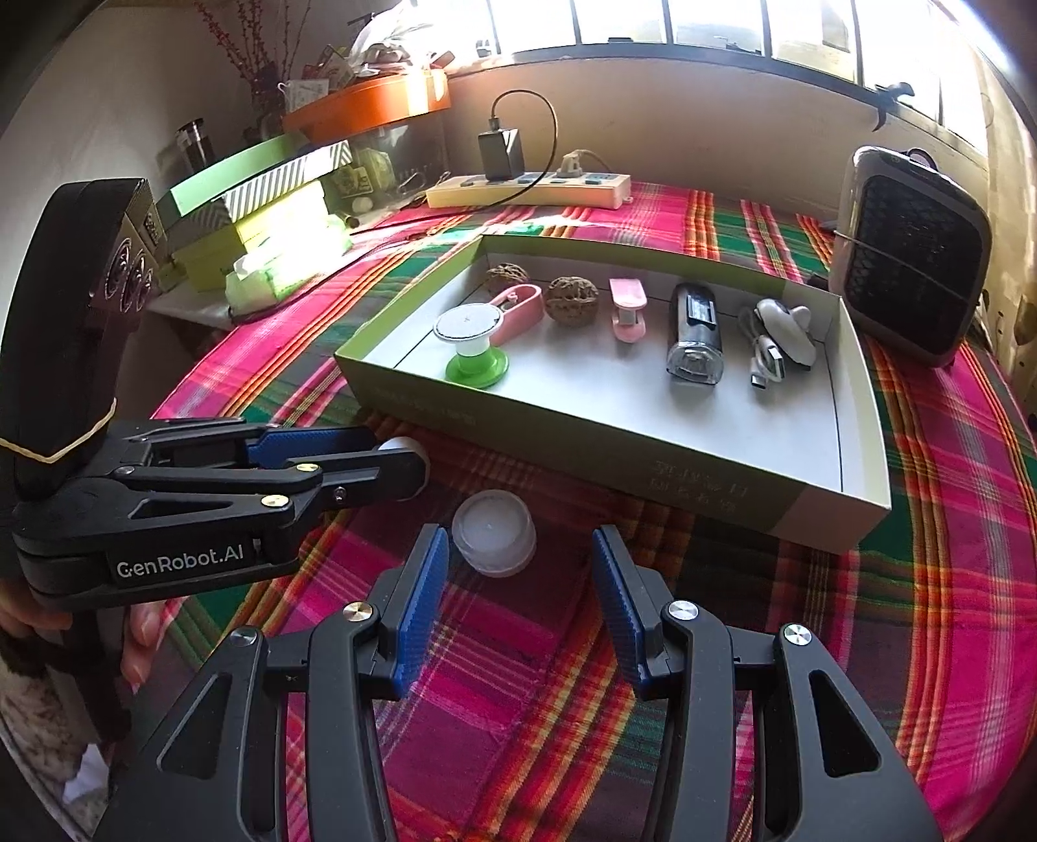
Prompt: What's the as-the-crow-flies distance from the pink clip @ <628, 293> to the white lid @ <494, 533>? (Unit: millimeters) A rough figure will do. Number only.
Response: 144

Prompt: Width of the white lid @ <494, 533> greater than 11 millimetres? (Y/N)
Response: Y

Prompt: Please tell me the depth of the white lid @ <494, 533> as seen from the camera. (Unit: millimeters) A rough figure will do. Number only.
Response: 129

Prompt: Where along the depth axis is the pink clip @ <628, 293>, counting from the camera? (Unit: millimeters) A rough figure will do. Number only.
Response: 197

